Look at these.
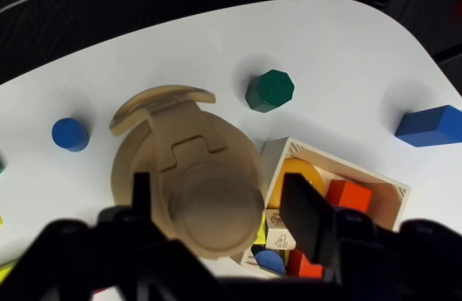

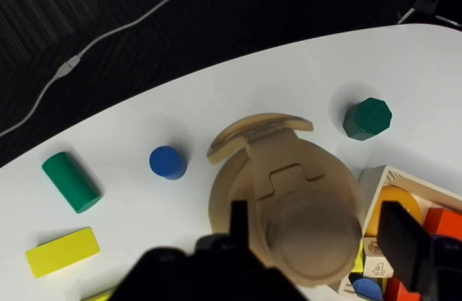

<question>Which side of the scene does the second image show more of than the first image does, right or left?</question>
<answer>left</answer>
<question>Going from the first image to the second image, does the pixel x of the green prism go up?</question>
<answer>yes</answer>
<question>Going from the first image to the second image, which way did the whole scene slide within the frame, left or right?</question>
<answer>right</answer>
